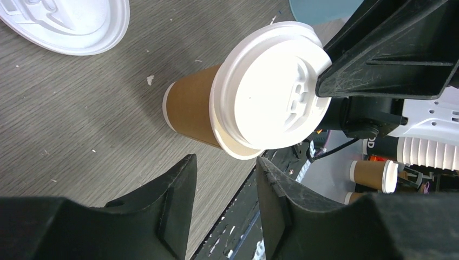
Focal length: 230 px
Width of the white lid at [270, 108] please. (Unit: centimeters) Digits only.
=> 8.2
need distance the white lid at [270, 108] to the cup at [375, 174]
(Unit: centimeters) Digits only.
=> 60.0
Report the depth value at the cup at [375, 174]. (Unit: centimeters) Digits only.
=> 61.6
